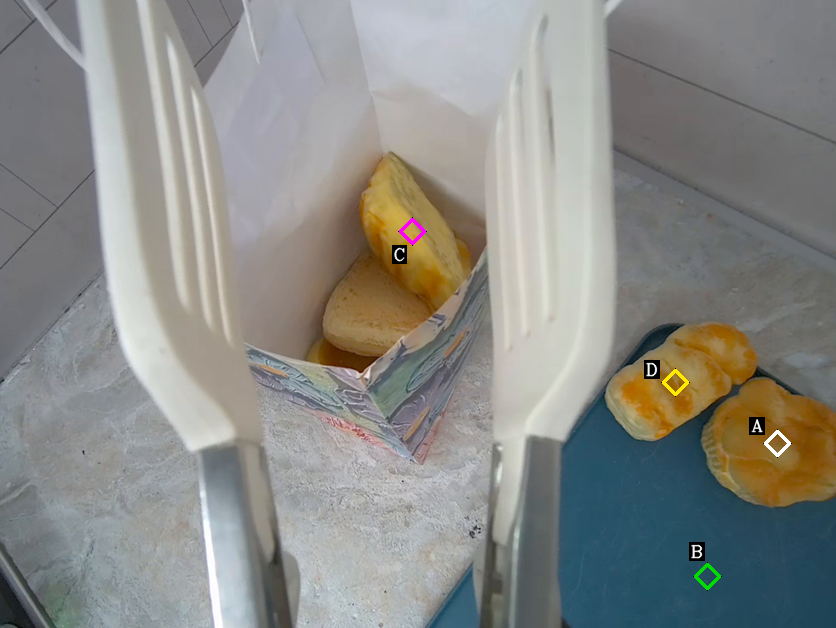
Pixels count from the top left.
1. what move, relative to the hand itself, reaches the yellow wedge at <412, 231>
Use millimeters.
22 to the right; 38 up; 252 forward
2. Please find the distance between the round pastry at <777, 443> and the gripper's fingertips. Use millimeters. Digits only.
350
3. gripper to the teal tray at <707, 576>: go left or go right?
right
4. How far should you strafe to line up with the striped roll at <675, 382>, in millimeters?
232 to the right
